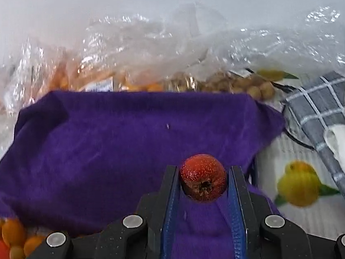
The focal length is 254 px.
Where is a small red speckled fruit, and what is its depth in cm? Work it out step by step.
Position in the image: (203, 177)
Opposite edges: (203, 153), (203, 202)
Size in pixels = 202 − 153 = 49 px
True size ≈ 2.3 cm
Distance from the camera = focal length × true size ÷ size in pixels = 254 × 2.3 ÷ 49 = 11.9 cm
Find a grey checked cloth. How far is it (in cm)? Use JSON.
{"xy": [326, 109], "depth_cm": 29.7}
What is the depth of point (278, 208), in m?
0.242
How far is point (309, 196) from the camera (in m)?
0.249
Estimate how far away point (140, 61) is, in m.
0.386
